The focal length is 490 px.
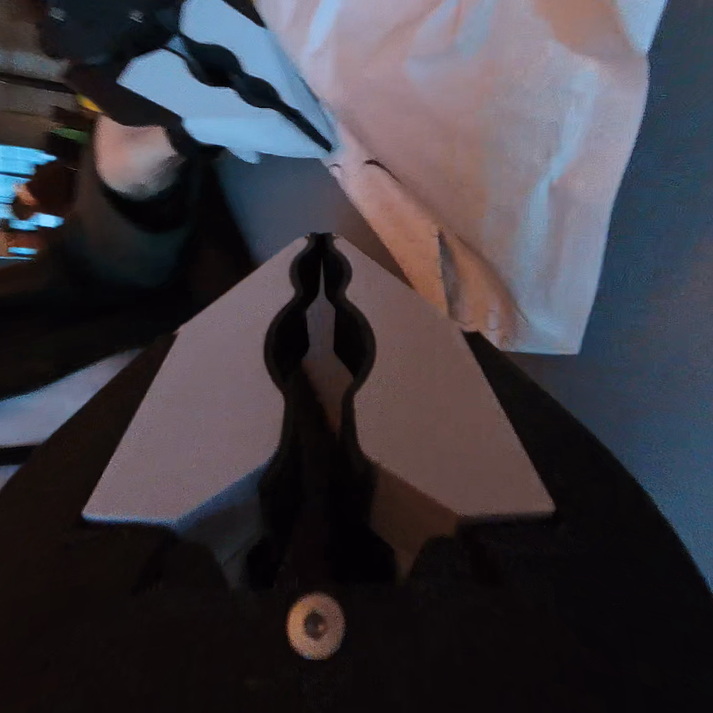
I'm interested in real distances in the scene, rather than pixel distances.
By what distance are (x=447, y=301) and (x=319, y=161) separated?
0.393 feet

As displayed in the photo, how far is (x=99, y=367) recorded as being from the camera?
37.9 cm

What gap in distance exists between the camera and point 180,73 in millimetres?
201

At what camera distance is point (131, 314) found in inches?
16.21

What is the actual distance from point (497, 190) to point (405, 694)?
89 millimetres

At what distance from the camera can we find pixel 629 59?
7.8cm

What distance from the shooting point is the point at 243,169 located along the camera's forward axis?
0.33 m

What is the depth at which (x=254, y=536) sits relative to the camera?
0.08 metres

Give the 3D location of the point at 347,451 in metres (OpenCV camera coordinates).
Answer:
(-0.002, 0.014, 0.077)

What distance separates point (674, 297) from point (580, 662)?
0.07 meters

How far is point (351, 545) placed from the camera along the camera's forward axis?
19.6cm

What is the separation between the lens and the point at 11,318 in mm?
390

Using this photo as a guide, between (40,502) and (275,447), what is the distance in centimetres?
3.2

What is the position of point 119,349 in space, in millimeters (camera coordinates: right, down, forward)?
(-194, -7, 393)

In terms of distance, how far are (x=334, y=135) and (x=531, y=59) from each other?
0.13m

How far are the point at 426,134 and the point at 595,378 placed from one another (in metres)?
0.07

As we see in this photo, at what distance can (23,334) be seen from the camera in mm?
379

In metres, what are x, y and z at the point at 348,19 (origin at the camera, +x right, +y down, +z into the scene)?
(-0.002, -0.096, 0.128)
